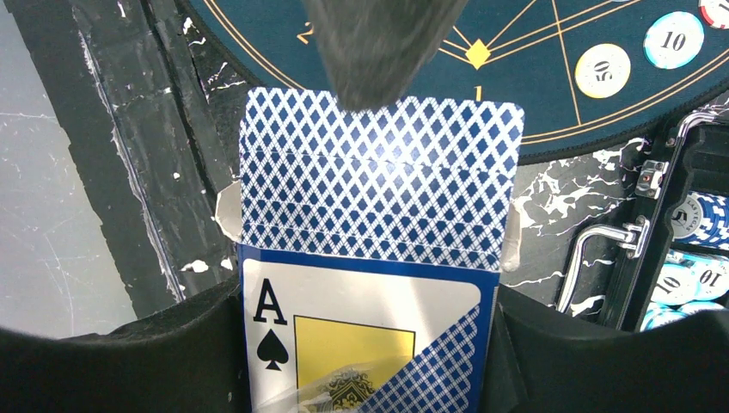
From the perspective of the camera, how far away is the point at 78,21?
332 millimetres

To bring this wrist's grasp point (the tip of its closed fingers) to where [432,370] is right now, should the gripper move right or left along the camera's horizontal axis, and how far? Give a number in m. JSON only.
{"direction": "right", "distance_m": 0.018}

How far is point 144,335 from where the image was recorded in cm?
6.8

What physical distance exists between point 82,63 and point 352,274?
1.275ft

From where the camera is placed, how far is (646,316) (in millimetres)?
312

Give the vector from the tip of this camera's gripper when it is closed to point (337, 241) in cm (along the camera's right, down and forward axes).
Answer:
(-0.5, -1.2, -6.3)

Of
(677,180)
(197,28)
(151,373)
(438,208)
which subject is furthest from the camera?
(197,28)

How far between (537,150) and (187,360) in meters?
0.305

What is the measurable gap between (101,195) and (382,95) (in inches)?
15.20

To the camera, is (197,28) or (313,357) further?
(197,28)

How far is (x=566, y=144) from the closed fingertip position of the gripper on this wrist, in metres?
0.237

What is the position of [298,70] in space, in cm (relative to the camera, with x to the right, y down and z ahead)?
(-5.6, -11.8, 31.4)

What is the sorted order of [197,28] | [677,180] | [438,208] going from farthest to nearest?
1. [197,28]
2. [677,180]
3. [438,208]

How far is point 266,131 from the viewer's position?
8.5cm

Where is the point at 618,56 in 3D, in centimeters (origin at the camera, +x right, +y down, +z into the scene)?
(19.6, -11.9, 28.5)

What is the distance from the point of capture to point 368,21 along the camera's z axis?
2.64 inches

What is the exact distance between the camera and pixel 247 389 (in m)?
0.100

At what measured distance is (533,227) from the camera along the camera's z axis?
0.324 metres

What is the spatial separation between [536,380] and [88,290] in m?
0.454

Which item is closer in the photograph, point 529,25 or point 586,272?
point 529,25

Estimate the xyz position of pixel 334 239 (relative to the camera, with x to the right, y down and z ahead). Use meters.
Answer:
(-0.007, 0.007, 0.087)

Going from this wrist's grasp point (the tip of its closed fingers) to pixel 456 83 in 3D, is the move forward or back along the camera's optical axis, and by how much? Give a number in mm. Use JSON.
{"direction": "forward", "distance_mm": 154}

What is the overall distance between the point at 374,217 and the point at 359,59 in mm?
33

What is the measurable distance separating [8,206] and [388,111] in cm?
47.2

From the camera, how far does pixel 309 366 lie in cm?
9.5

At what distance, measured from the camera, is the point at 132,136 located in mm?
348
